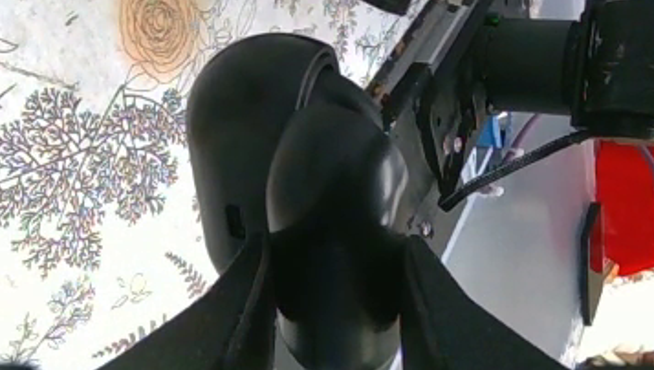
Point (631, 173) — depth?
922mm.
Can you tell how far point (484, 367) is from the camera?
About 84mm.
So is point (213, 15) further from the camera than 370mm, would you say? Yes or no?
No.
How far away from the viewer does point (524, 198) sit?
It's about 683mm away.
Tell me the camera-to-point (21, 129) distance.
224mm from the camera.
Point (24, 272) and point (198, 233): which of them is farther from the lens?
I'd go with point (198, 233).
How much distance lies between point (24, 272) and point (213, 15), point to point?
It comes to 115mm.
